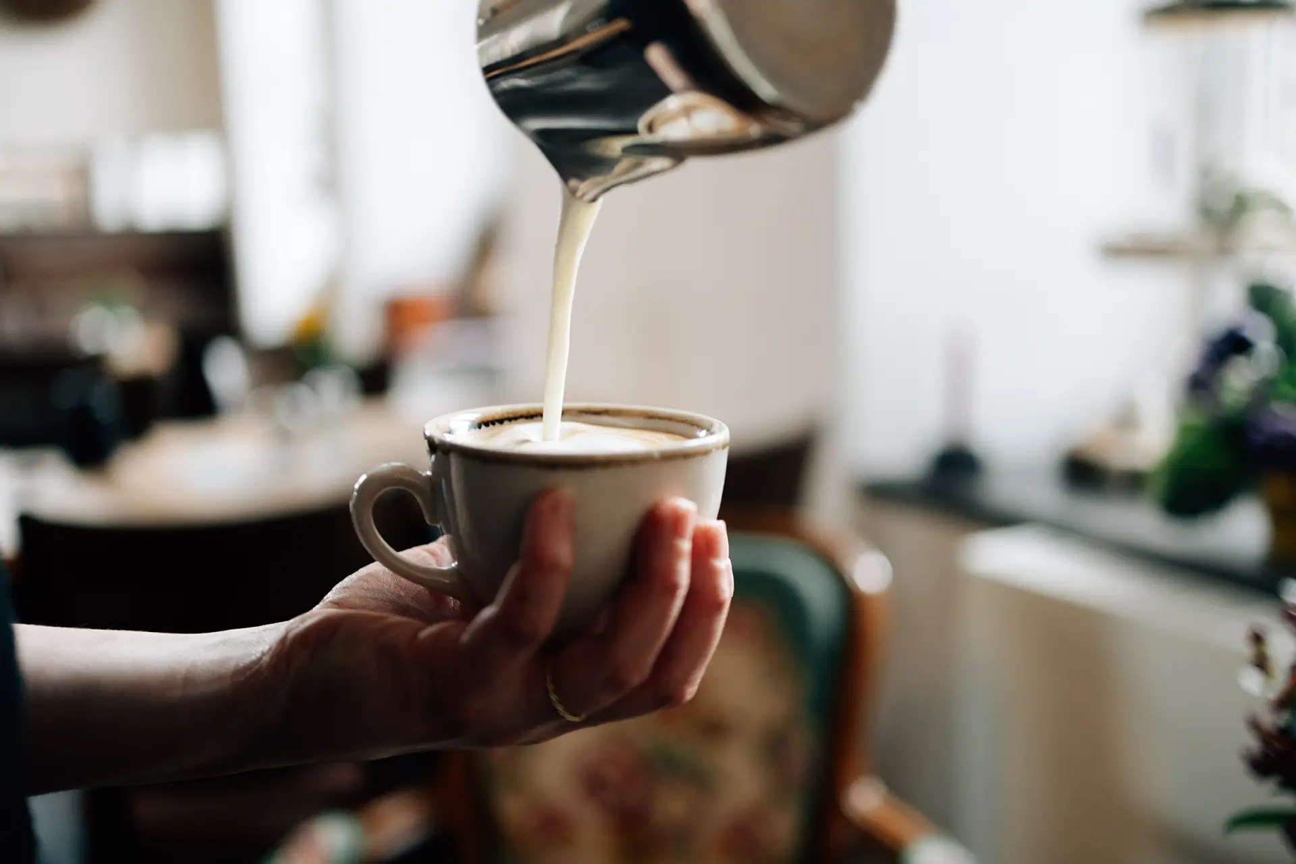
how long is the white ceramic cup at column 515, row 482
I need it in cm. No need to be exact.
11 cm
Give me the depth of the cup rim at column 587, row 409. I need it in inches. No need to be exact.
23 in
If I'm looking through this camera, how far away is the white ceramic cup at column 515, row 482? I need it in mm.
527 mm
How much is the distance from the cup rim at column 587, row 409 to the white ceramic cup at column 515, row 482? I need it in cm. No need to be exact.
7 cm
